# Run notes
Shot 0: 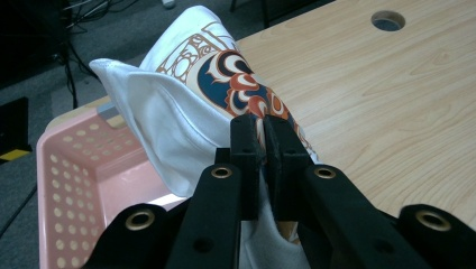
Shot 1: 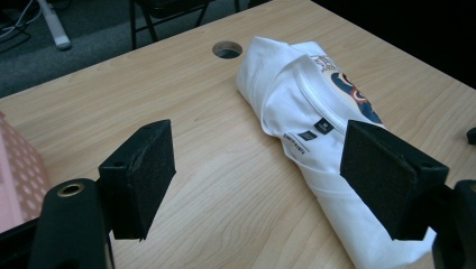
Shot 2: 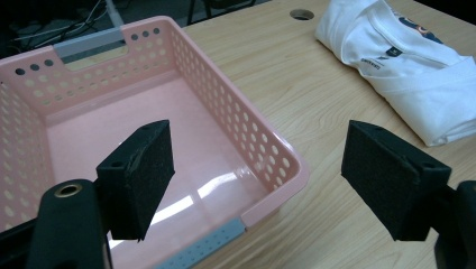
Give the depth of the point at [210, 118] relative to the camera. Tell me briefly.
The depth is 32.0 centimeters.
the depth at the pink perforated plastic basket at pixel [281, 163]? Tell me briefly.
20.9 centimeters, roughly.
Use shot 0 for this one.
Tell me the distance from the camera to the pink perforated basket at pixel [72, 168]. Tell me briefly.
27.1 centimeters, roughly.
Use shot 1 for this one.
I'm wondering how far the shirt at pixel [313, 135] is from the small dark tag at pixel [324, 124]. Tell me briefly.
My estimate is 1.6 centimeters.
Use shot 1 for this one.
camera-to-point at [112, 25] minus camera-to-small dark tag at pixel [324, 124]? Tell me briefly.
Estimated 124.9 centimeters.
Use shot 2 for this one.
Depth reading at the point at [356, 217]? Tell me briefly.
I'd say 24.3 centimeters.
